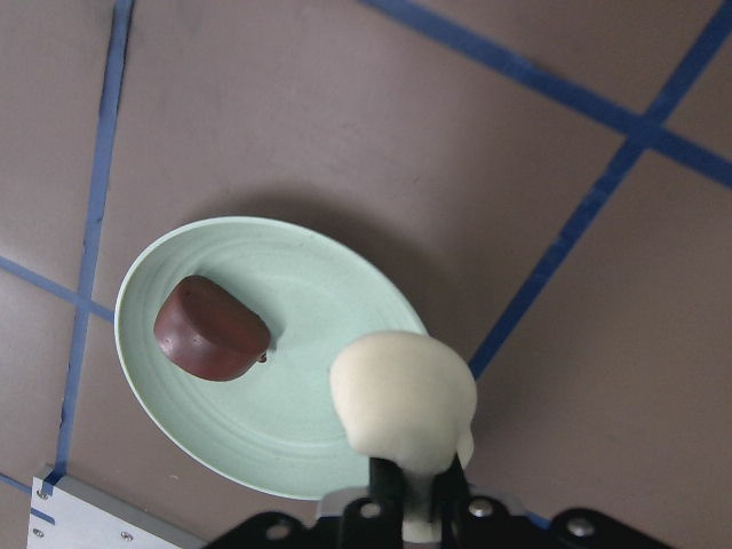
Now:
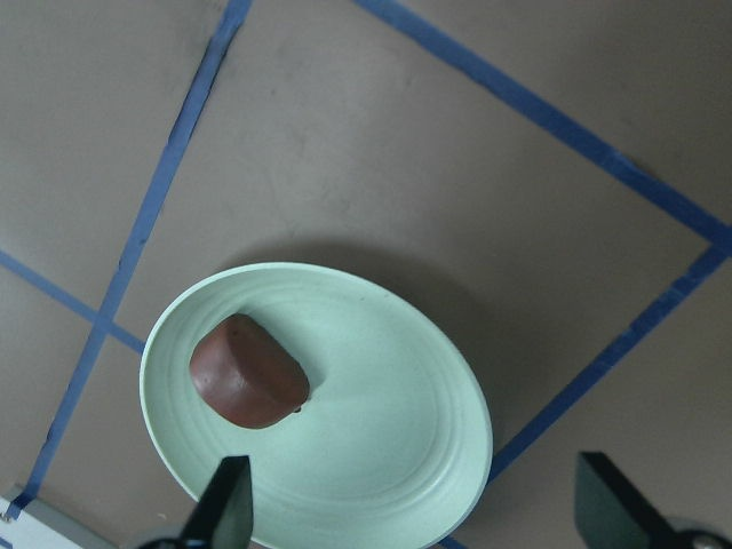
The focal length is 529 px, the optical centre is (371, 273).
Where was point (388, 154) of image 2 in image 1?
[297, 97]
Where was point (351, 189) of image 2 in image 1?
[271, 137]
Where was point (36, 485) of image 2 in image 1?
[63, 463]
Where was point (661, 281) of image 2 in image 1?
[586, 184]
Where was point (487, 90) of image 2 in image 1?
[376, 15]
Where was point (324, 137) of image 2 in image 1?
[235, 90]
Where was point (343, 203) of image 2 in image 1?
[267, 152]
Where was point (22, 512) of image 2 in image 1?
[55, 488]
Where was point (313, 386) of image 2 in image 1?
[275, 335]
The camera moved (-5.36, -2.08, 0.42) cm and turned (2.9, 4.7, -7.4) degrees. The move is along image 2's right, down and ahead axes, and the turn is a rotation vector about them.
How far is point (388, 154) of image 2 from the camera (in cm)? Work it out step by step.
Same point in image 1: (297, 97)
Lens distortion: small
Without the rotation = (297, 97) rotated by (-2.9, -4.7, 7.4) degrees = (275, 113)
Shift in x = 275 - 388 = -113 px
Pixels from centre = 275 - 371 = -96 px
Depth = (focal length * move right - pixels from centre * move ahead) / shift = (529 * (-5.36) - (-96) * 0.42) / (-113) = (-2835.44 - (-40.32)) / (-113) = -2795.12 / (-113) = 24.7 cm
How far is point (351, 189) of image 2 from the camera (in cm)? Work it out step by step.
Same point in image 1: (271, 137)
Lens distortion: small
Without the rotation = (271, 137) rotated by (-2.9, -4.7, 7.4) degrees = (244, 148)
Shift in x = 244 - 351 = -107 px
Pixels from centre = 244 - 371 = -127 px
Depth = (focal length * move right - pixels from centre * move ahead) / shift = (529 * (-5.36) - (-127) * 0.42) / (-107) = (-2835.44 - (-53.34)) / (-107) = -2782.1 / (-107) = 26.0 cm
